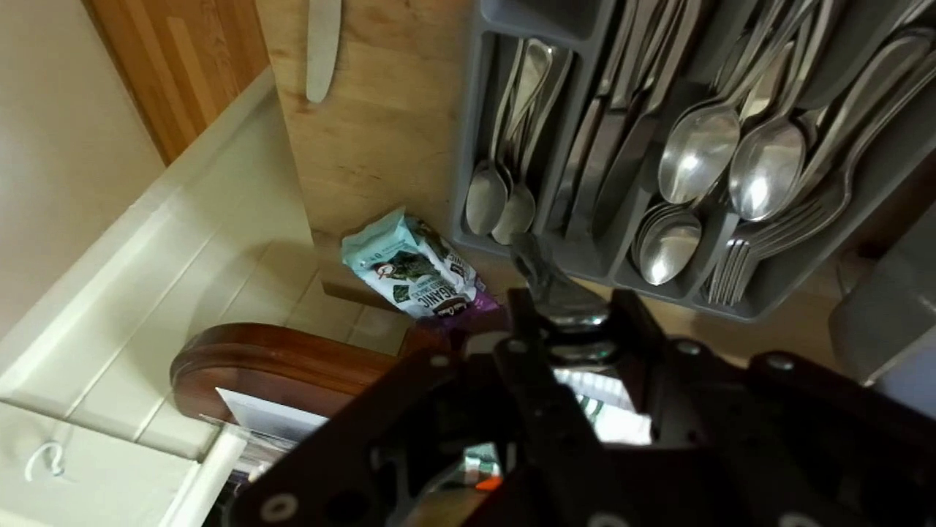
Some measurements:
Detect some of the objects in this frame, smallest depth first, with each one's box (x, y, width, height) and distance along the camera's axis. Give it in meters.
- gray cutlery tray: [450, 0, 486, 322], 0.292 m
- gray metal container: [829, 206, 107, 212], 0.312 m
- silver spoon: [658, 0, 159, 203], 0.322 m
- silver spoon: [728, 0, 105, 221], 0.325 m
- silver fork: [710, 51, 226, 254], 0.357 m
- silver table knife: [306, 0, 35, 103], 0.362 m
- silver spoon: [639, 209, 62, 76], 0.397 m
- silver spoon: [465, 41, 59, 195], 0.409 m
- silver spoon: [491, 46, 82, 198], 0.411 m
- organic snack packet: [341, 209, 158, 112], 0.473 m

